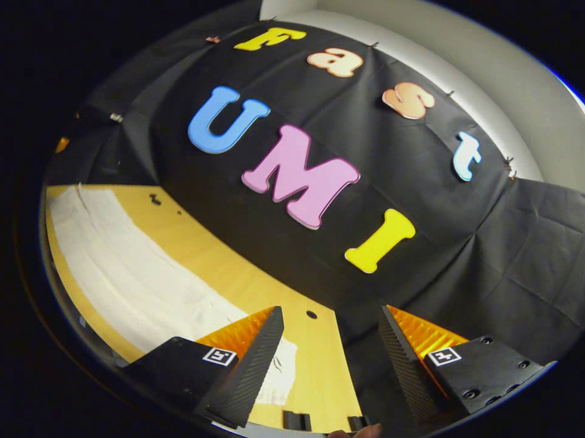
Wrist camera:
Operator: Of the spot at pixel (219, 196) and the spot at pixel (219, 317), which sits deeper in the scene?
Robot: The spot at pixel (219, 196)
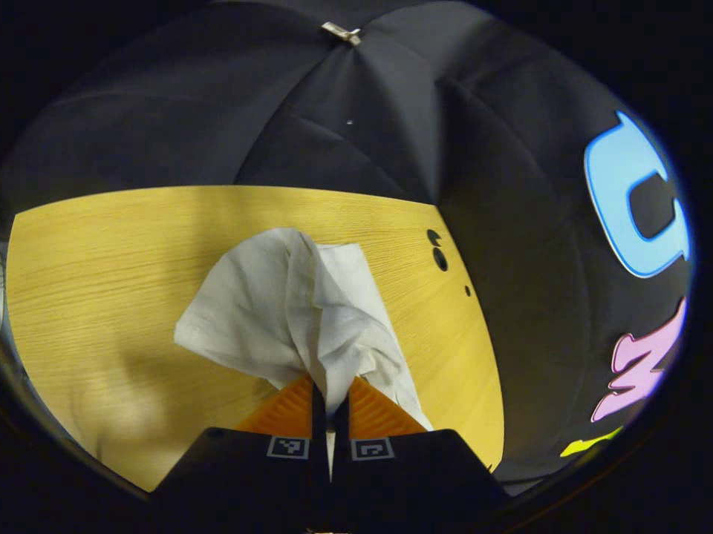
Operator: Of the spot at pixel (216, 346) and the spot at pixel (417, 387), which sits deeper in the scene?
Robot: The spot at pixel (417, 387)
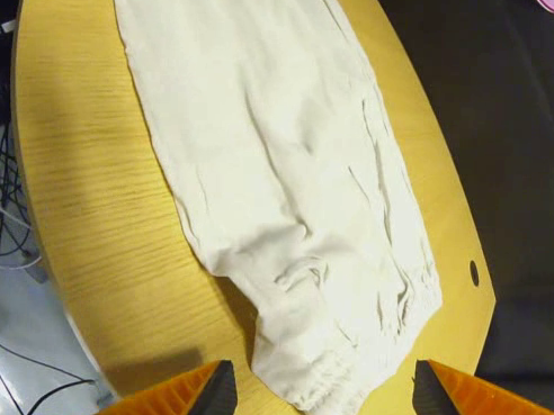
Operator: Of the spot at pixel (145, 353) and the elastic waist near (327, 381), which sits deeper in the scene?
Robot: The elastic waist near (327, 381)
